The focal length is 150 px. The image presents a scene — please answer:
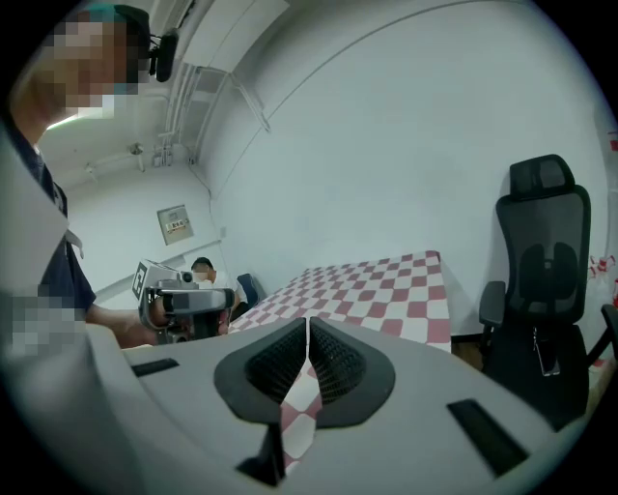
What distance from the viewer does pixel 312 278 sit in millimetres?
1054

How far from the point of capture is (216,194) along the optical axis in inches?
80.67

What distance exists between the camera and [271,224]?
4.721ft

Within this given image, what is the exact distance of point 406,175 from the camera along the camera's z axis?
654 millimetres

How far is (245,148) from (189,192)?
5.171 ft

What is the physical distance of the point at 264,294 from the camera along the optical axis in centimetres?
209.5

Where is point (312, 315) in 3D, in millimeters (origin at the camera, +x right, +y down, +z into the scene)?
(14, 313, 610)

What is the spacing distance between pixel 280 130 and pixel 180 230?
2.174 metres

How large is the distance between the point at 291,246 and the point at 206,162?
7.246ft

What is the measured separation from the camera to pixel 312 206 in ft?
3.547

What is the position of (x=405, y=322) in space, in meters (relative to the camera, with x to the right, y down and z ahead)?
(0.291, 0.234, 0.365)

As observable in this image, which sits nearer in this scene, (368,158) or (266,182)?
(368,158)

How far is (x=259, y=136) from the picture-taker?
45.53 inches

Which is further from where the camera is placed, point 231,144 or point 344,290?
point 231,144

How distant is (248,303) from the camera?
1.859 meters

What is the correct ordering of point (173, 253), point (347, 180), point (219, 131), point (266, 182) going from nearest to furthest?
point (347, 180), point (266, 182), point (219, 131), point (173, 253)

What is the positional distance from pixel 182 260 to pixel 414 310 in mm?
2788

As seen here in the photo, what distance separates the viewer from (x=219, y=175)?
5.957ft

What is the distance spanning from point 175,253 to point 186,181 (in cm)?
128.0

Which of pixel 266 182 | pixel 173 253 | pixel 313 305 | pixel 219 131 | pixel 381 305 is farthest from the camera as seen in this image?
pixel 173 253

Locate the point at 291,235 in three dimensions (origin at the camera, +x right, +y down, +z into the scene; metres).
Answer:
(-0.165, -0.090, 1.324)

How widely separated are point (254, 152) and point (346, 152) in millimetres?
968

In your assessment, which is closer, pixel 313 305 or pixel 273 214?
pixel 313 305
